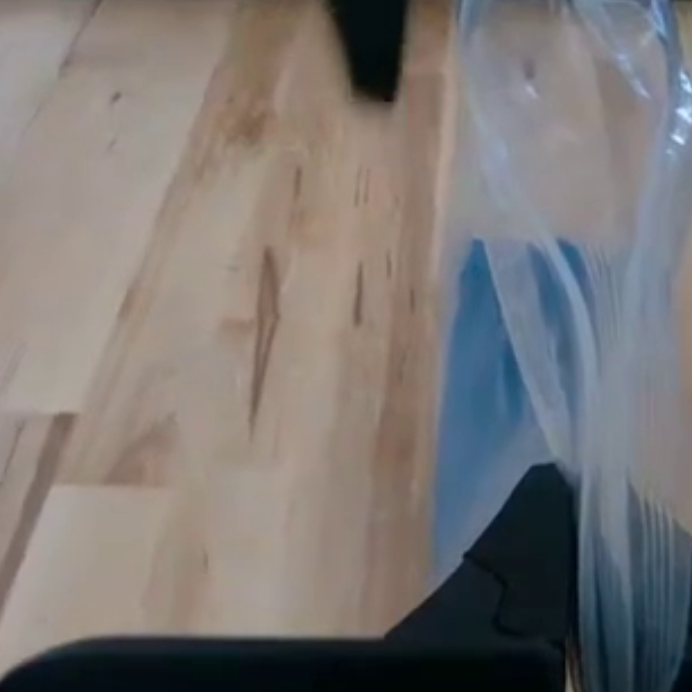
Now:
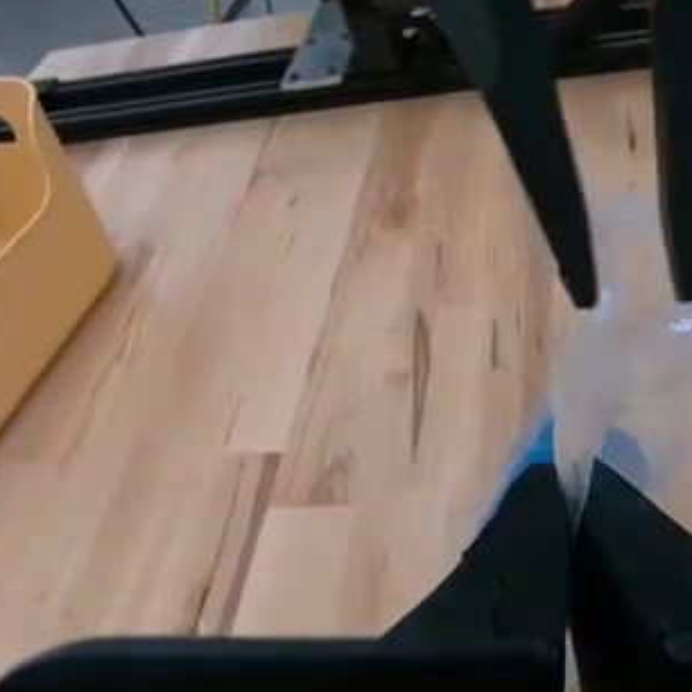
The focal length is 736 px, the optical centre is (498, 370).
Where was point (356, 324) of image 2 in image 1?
[187, 257]
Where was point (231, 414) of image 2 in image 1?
[11, 360]
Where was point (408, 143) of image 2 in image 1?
[266, 45]
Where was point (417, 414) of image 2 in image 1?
[258, 375]
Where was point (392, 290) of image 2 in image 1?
[236, 219]
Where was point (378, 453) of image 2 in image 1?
[205, 421]
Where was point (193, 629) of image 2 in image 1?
out of view
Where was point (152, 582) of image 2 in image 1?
out of view
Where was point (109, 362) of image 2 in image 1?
out of view
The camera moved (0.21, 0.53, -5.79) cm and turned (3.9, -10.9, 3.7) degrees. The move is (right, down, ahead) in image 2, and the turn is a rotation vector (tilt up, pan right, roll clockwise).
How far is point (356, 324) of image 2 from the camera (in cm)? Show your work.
In image 1: (187, 257)
Lens distortion: small
With the camera's turn undone = (187, 257) rotated by (-3.9, 10.9, -3.7) degrees = (338, 328)
Parallax in x = 338 − 356 = -18 px
Pixels from centre = 338 − 498 = -160 px
Depth = (focal length × move right − pixels from centre × move ahead) ÷ parallax = (736 × 0.21 − (-160) × (-5.79)) ÷ (-18) = (154.56 − 926.4) ÷ (-18) = -771.84 ÷ (-18) = 42.9 cm
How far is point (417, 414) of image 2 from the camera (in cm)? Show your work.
In image 1: (258, 375)
Lens distortion: small
With the camera's turn undone = (258, 375) rotated by (-3.9, 10.9, -3.7) degrees = (407, 435)
Parallax in y = 435 − 414 = 21 px
Pixels from centre = 435 − 370 = 65 px
Depth = (focal length × move down − pixels from centre × move ahead) ÷ parallax = (736 × 0.53 − 65 × (-5.79)) ÷ 21 = (390.08 − (-376.35)) ÷ 21 = 766.43 ÷ 21 = 36.5 cm
